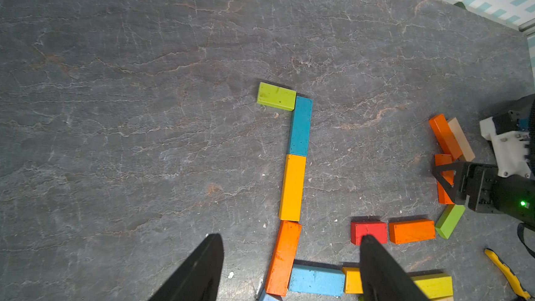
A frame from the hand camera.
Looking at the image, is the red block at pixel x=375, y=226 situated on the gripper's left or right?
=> Right
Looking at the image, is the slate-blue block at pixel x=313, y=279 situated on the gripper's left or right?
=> Right
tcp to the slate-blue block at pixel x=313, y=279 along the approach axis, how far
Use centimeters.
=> 11.4 cm
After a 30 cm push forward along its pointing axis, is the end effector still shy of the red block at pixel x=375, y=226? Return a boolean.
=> False
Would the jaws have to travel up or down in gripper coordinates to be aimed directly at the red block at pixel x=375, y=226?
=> Down
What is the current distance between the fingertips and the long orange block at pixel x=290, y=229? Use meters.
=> 0.224 m
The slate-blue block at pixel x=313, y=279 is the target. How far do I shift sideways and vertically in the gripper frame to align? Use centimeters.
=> 3.3 cm right, 23.0 cm down
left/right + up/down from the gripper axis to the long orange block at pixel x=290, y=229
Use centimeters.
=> 0.1 cm right, 17.0 cm down
